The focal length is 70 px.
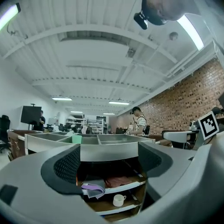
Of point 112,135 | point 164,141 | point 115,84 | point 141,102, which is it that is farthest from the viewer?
point 141,102

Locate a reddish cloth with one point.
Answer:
(118,180)

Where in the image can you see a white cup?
[119,200]

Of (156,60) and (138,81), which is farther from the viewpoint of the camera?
(138,81)

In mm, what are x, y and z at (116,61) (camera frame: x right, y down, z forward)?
(102, -1169, 1299)

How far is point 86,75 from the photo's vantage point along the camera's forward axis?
2.126 metres

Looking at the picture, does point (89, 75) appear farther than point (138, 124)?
Yes

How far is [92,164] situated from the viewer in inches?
21.67

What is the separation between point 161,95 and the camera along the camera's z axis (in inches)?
93.07

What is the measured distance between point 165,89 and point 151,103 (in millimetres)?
982

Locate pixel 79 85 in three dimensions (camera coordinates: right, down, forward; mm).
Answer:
(-1492, -1214, 2754)

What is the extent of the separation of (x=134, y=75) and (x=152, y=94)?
4.733 ft

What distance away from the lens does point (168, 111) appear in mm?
2050

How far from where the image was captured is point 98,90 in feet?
10.661

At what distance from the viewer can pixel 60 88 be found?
8.978 ft

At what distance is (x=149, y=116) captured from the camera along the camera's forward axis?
3.015 metres

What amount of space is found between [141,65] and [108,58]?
88.5 centimetres

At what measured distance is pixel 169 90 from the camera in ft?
6.573

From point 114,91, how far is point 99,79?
1.088 metres
